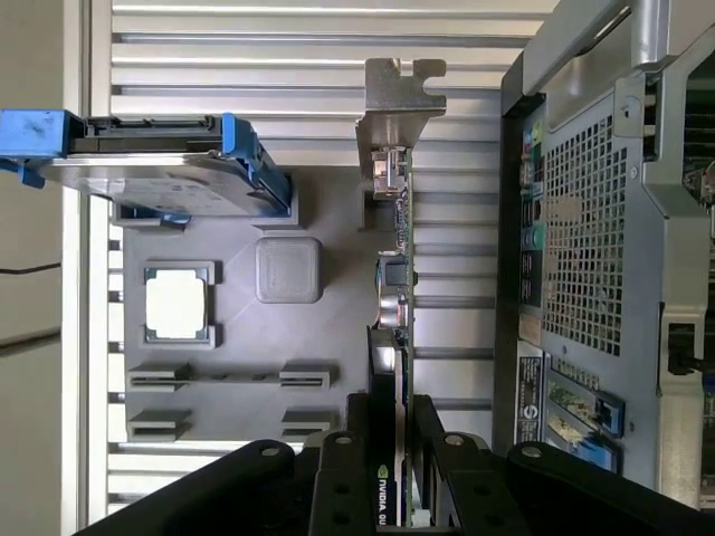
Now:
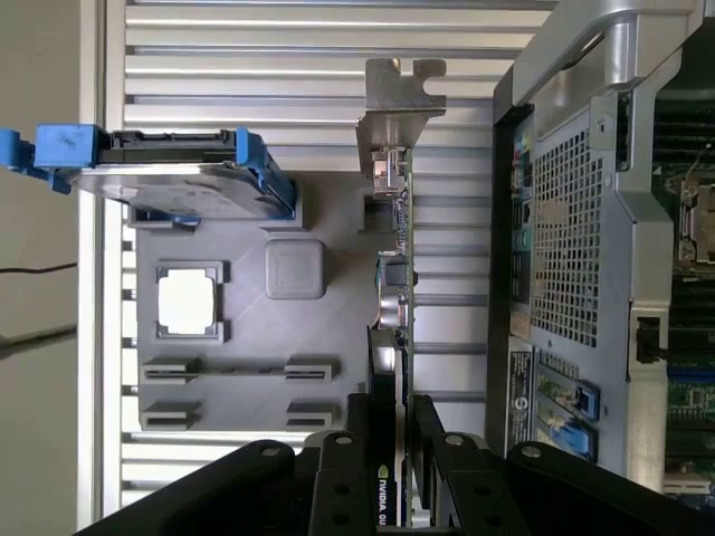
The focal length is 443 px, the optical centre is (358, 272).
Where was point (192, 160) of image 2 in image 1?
[175, 149]
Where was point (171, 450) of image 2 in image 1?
[160, 461]
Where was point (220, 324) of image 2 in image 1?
[212, 328]
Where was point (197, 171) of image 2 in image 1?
[180, 162]
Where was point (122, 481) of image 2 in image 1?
[108, 494]
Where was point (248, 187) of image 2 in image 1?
[238, 180]
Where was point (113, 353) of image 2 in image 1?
[99, 358]
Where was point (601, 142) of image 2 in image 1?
[626, 129]
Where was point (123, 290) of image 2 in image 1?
[110, 292]
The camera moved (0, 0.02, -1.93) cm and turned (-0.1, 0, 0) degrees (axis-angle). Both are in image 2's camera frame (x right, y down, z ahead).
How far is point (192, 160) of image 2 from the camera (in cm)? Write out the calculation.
Same point in image 1: (175, 149)
Lens distortion: small
Corrected for the turn = (175, 149) rotated by (0.1, 0, 0) degrees = (175, 148)
Shift in x = 175 - 192 = -17 px
Pixels from centre = 175 - 358 = -183 px
Depth = (focal length * move right - pixels from centre * move ahead) / shift = (443 * 0 - (-183) * (-1.93)) / (-17) = (0 - 353.19) / (-17) = -353.19 / (-17) = 20.8 cm
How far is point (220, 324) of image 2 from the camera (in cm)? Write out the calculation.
Same point in image 1: (212, 328)
Lens distortion: small
Corrected for the turn = (212, 328) rotated by (0.1, 0, 0) degrees = (212, 327)
Shift in x = 212 - 220 = -8 px, too small to triangulate
Estimated depth: about 33.8 cm
